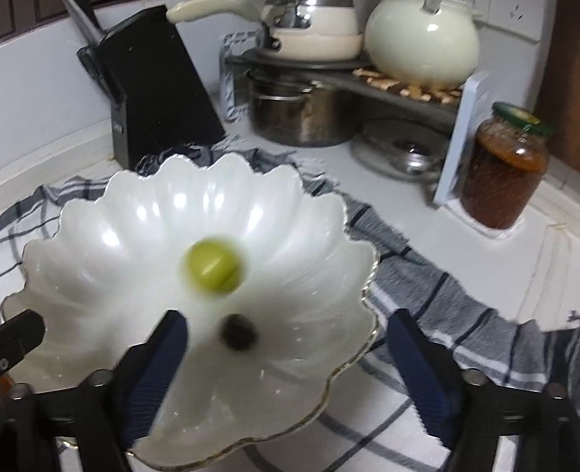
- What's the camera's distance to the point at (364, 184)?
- 41.2 cm
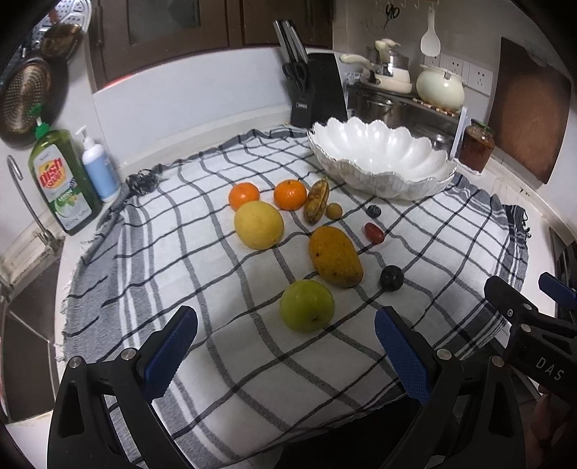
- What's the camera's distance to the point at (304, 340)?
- 19.4 cm
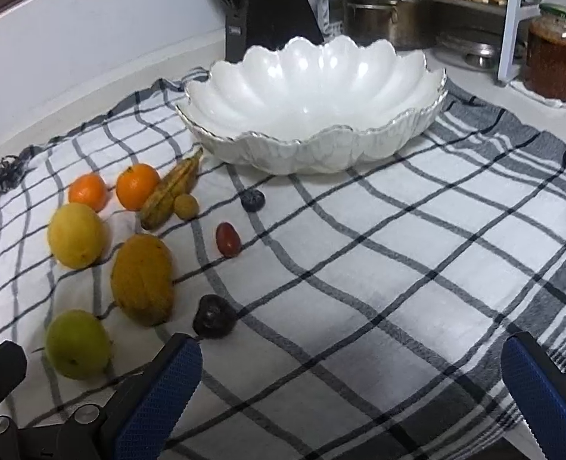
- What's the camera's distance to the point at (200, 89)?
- 40.4 cm
